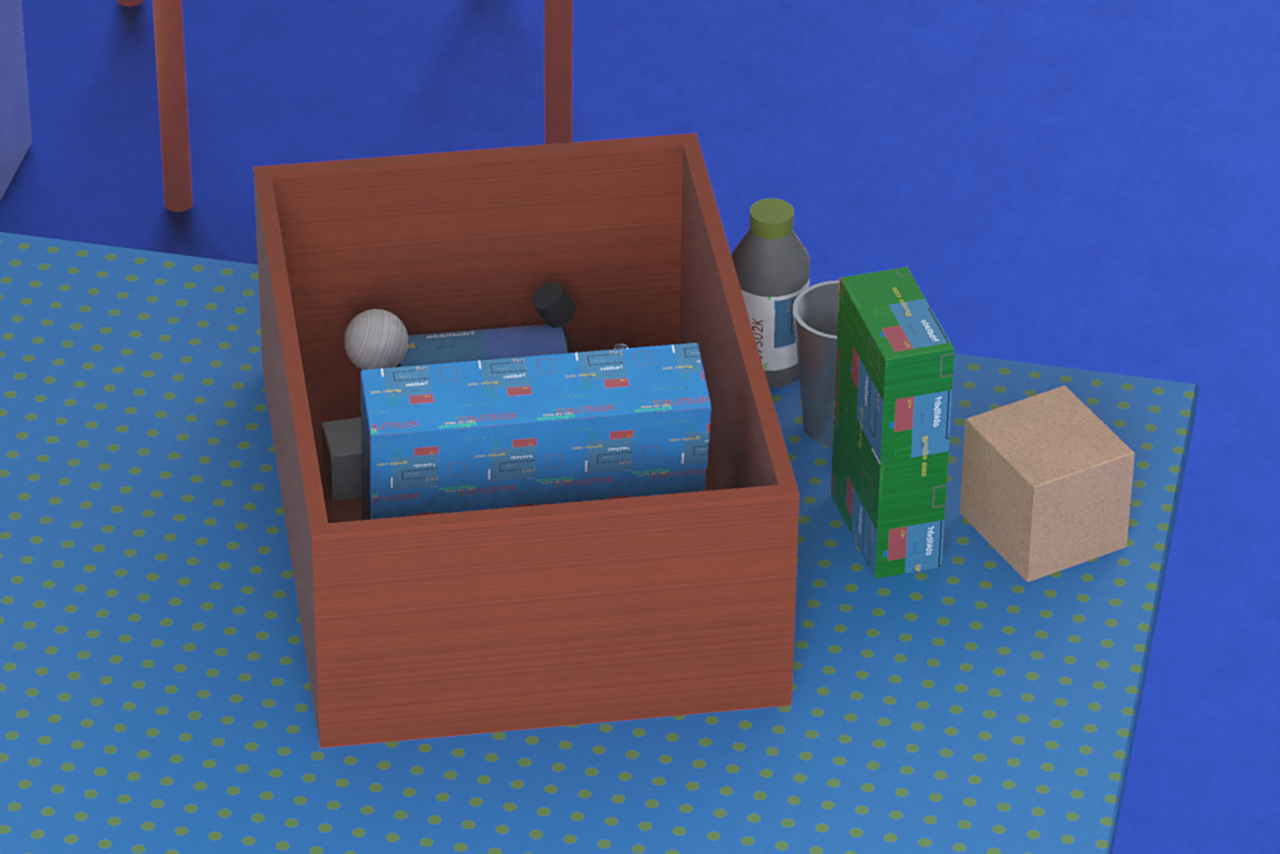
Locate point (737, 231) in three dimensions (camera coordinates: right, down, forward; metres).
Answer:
(0.095, -0.191, 4.890)

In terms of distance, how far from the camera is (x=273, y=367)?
10.858 feet

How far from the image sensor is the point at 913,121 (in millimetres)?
5046

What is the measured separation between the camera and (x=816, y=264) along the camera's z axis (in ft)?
15.902

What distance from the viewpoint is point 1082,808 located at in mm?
3100

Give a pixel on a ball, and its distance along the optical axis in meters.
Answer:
(376, 340), 3.320 meters

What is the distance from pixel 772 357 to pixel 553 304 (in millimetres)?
165

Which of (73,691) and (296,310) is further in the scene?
(296,310)

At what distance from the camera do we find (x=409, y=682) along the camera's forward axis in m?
3.117

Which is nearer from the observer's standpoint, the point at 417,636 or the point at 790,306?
the point at 417,636

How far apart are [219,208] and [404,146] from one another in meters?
0.209

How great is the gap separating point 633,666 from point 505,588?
10.8 centimetres

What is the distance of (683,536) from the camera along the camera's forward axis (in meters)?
3.079

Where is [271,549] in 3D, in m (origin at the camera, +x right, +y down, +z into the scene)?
(-0.243, 0.081, 3.296)

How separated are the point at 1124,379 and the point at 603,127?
1.643 metres

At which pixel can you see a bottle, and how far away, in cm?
(773, 285), 339.0 cm

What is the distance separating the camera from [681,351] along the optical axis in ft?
10.453

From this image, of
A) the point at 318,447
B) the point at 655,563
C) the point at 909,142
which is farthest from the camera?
the point at 909,142

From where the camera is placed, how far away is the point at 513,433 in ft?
10.319
